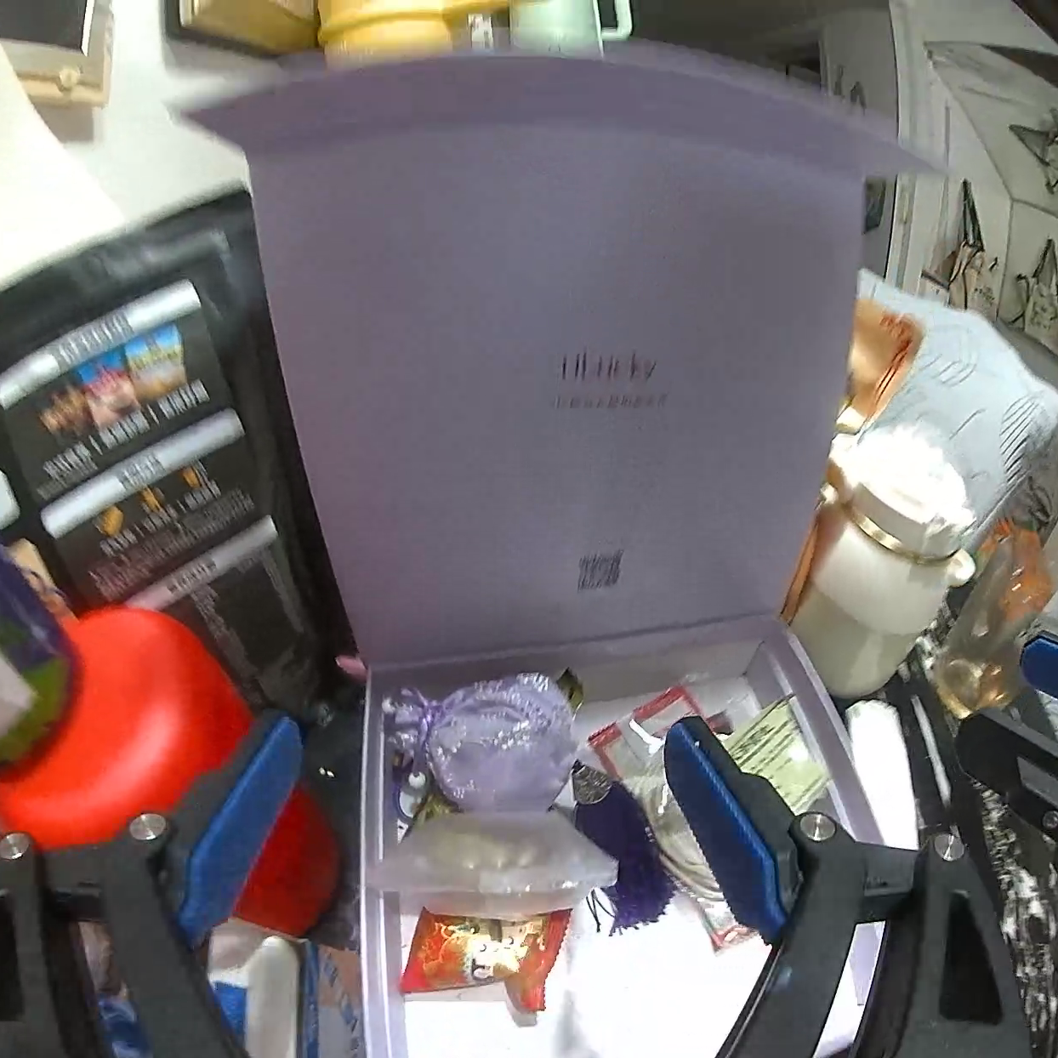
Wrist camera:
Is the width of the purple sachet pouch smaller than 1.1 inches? no
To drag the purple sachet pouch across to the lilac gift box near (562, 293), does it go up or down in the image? up
